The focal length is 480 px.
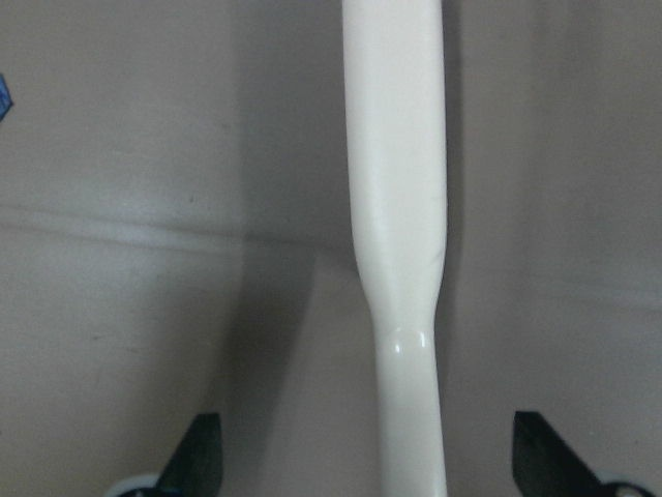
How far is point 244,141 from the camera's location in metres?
0.230

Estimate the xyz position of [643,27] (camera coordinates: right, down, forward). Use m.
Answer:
(0.150, -0.108, 0.230)

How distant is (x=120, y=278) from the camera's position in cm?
23.1

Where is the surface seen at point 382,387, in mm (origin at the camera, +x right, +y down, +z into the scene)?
(18, 52, 182)

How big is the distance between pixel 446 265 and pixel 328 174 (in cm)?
7.2

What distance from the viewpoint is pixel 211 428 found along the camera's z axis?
0.134 m

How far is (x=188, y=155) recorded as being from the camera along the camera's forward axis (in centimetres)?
23.0

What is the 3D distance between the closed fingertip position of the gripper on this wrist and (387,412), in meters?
0.024

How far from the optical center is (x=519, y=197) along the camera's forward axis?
9.13 inches

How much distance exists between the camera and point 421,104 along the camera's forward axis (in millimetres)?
173

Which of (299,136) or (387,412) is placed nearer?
(387,412)

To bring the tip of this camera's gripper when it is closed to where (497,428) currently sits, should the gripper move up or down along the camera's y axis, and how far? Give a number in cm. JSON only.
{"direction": "down", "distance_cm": 2.9}

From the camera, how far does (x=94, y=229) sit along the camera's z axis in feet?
0.754

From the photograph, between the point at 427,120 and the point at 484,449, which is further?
the point at 484,449

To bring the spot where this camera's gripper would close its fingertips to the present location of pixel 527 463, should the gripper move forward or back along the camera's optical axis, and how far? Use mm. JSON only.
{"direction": "back", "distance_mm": 23}

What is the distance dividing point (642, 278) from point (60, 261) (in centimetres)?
28.2

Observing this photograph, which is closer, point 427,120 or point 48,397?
point 427,120

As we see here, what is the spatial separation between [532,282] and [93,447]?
0.747ft

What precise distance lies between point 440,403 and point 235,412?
0.327 ft

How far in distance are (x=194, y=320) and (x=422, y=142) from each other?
0.446 ft

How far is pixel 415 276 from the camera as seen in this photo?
174 mm

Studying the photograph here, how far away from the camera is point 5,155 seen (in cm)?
22.8

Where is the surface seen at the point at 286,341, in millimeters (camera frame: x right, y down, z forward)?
(-23, 44, 232)

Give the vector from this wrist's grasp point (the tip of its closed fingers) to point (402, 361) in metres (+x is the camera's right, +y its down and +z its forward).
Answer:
(0.013, -0.016, 0.017)

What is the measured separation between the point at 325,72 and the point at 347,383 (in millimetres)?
150
